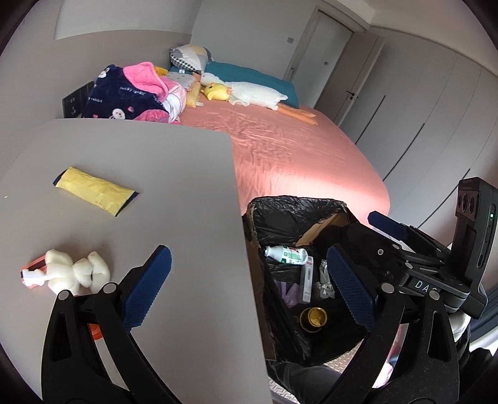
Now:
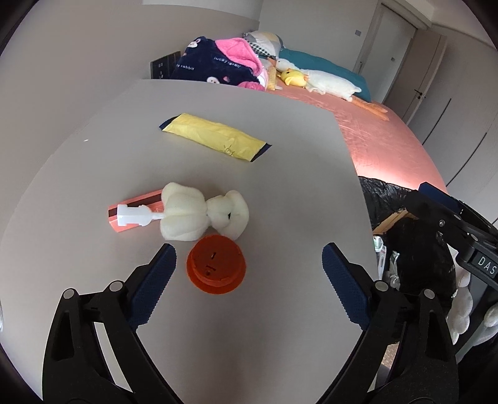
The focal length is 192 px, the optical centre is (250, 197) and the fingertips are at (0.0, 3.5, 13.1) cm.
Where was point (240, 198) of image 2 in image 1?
[99, 259]
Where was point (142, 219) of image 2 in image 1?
[39, 280]
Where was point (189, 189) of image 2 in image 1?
[61, 255]
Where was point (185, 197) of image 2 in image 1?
[56, 264]
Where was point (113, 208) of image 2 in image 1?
[21, 271]
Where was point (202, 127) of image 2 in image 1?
[80, 183]
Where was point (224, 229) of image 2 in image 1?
[91, 286]
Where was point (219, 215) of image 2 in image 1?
[82, 277]
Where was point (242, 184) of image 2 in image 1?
[110, 239]
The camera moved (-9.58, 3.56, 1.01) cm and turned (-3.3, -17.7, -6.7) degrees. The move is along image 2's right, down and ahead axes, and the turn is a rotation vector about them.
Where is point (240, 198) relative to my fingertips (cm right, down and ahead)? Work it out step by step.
Same point in image 1: (99, 259)
Lens distortion: too large to triangulate
Depth ≈ 16.3 cm
Right of the camera = (x - centre x) * depth / focal length = (240 - 250) * 16.3 / 192 = -0.8 cm
Down from the camera = (y - centre y) * depth / focal length = (198 - 197) * 16.3 / 192 = 0.1 cm
From the fingertips = (right, down, depth) - fingertips = (-0.8, 0.1, 16.3) - (0.0, 3.5, 13.1) = (-0.8, -3.4, 3.2) cm
Between the fingers? no
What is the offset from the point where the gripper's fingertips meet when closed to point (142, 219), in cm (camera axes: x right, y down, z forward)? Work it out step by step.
Same point in image 1: (39, 280)
Lens distortion: too large to triangulate
Depth ≈ 13.7 cm
Right of the camera ≈ -8.7 cm
Down from the camera ≈ 1.7 cm
From the fingertips = (right, down, depth) - fingertips = (-8.7, 1.7, 13.7) - (0.0, 3.5, 13.1) = (-8.7, -1.8, 0.6) cm
Between the fingers? no
